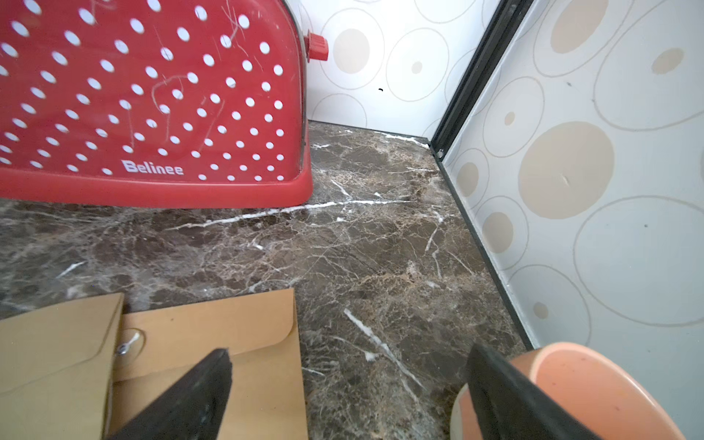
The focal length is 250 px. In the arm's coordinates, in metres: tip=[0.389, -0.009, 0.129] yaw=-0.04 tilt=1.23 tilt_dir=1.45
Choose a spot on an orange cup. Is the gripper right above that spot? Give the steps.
Orange cup: pixel (594, 392)
Where the gripper would land: (317, 410)
Offset right in the picture ≈ 0.147 m
Offset up in the picture ≈ 0.001 m
Picture right, in the arm's axes = (cos(yaw), sin(yaw)) = (cos(-0.04), sin(-0.04)) = (0.999, -0.040)
Picture up, in the arm's axes = (-sin(yaw), cos(yaw)) = (0.040, 0.999)
Move = offset right · picture right + offset up · picture up = 0.147 · (0.999, -0.040) + 0.001 · (0.040, 0.999) = (0.147, -0.005) m
New position = tip + move = (0.389, -0.009) + (0.147, -0.005) = (0.536, -0.014) m
Distance to move = √(0.147² + (-0.005)²) = 0.147 m
Lined up (within 0.02 m)? 0.147 ≥ 0.02, so no
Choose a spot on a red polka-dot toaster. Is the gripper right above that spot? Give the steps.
Red polka-dot toaster: pixel (151, 107)
Where the gripper would land: (317, 410)
Offset right in the picture ≈ -0.148 m
Offset up in the picture ≈ 0.147 m
Picture right, in the arm's axes = (cos(yaw), sin(yaw)) = (cos(-0.04), sin(-0.04)) = (0.999, -0.040)
Picture up, in the arm's axes = (-sin(yaw), cos(yaw)) = (0.040, 0.999)
Move = offset right · picture right + offset up · picture up = -0.148 · (0.999, -0.040) + 0.147 · (0.040, 0.999) = (-0.142, 0.153) m
New position = tip + move = (0.389, -0.009) + (-0.142, 0.153) = (0.247, 0.144) m
Distance to move = √((-0.142)² + 0.153²) = 0.209 m
Lined up (within 0.02 m)? 0.209 ≥ 0.02, so no
